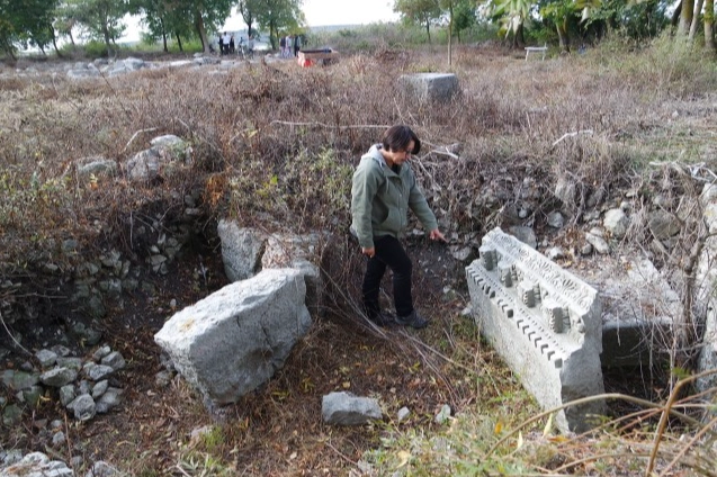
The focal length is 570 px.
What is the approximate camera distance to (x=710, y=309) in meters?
3.63

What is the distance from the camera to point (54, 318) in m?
4.21

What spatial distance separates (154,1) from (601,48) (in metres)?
25.0

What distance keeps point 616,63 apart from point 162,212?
8.83m

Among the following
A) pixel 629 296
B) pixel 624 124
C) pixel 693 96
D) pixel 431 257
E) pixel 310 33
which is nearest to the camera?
pixel 629 296

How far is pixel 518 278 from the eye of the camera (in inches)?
151

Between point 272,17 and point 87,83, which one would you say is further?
point 272,17

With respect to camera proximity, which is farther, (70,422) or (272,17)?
(272,17)

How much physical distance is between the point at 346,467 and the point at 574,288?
167 cm

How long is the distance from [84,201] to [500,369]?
358 centimetres

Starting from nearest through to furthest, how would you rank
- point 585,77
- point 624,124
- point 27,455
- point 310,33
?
point 27,455
point 624,124
point 585,77
point 310,33

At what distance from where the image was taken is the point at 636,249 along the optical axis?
4805 mm

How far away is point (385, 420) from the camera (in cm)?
359

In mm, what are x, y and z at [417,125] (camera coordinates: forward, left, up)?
(6457, -667, 1290)

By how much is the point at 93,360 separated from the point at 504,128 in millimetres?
5035

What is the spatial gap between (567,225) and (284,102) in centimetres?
402

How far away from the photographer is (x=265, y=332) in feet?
12.1

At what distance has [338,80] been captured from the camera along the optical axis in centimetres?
909

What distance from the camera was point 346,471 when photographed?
3176 millimetres

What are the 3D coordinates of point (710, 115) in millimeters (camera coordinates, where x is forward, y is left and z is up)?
(6840, -4255, 1489)

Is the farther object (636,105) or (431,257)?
(636,105)

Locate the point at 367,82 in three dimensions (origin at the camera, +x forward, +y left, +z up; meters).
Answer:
(8.86, -0.14, 2.44)

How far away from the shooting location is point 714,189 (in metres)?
4.66
